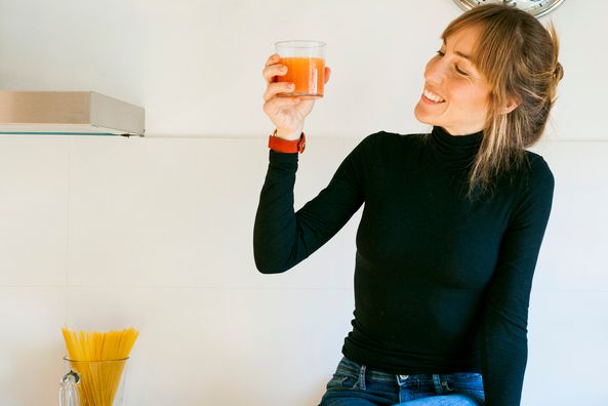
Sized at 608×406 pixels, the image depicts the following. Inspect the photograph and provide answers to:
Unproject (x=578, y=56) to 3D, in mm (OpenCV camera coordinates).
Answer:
(692, -368, 2433)

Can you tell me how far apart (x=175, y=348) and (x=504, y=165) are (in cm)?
97

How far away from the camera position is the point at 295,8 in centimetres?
245

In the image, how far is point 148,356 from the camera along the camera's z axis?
2.45m

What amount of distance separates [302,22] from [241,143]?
344 millimetres

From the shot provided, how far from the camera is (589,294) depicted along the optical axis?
2.42 m

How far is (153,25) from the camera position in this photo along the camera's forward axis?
2468 mm

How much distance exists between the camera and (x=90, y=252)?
2451 millimetres

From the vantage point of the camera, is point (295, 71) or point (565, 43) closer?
point (295, 71)

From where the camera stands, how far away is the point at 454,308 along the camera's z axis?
1.97 meters

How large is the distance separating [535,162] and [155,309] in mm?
1019

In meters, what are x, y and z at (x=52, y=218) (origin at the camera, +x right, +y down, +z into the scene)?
(-0.63, 0.04, 2.45)

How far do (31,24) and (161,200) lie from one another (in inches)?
22.2

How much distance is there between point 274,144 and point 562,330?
986 mm

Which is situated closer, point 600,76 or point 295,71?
point 295,71

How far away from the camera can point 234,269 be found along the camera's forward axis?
2443mm

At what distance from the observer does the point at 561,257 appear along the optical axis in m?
2.42

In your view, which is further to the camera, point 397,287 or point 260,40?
point 260,40

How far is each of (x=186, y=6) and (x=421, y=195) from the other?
0.86 m

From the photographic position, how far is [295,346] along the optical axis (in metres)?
2.44

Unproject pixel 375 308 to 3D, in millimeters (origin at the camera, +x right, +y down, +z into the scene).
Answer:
(149, 218, 2017)
